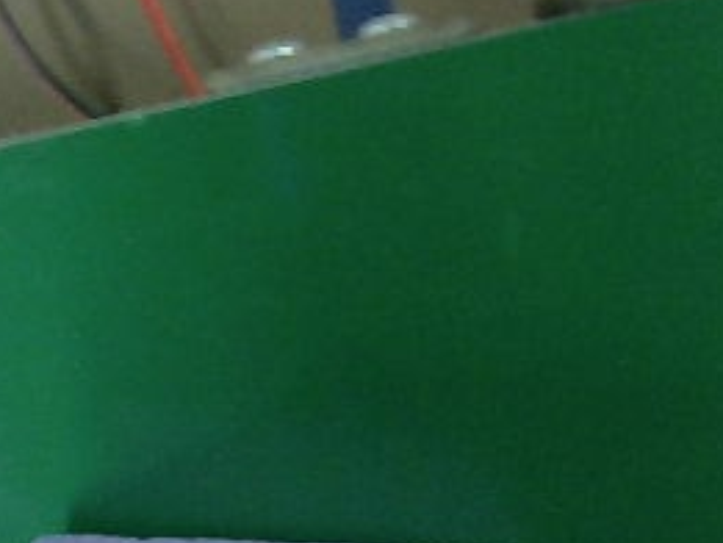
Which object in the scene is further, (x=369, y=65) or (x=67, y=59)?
(x=67, y=59)

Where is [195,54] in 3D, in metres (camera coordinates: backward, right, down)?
(-0.225, -0.029, -0.038)

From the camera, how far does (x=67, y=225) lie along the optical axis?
0.155m

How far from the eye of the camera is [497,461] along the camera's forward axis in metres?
0.161

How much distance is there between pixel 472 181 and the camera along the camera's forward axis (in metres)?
0.159

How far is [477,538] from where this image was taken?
0.530 ft

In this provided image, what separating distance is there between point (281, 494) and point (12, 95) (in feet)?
0.331

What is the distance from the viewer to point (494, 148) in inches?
6.25

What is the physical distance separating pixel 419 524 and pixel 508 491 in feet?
0.038

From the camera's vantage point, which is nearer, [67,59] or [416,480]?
[416,480]

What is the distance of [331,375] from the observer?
0.159 meters

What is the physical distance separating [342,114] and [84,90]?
0.270ft

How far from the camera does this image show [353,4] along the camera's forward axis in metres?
0.227

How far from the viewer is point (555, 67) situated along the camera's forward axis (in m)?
0.159

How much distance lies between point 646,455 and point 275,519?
0.151 feet

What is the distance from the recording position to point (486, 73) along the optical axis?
0.158 metres

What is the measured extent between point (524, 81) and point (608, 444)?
45mm

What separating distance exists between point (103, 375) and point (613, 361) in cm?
6.2

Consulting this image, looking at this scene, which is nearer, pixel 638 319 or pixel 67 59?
pixel 638 319

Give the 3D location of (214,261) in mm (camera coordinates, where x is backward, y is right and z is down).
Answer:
(-157, -18, -1)

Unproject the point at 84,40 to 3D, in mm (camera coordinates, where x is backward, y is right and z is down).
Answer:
(-223, -48, -41)
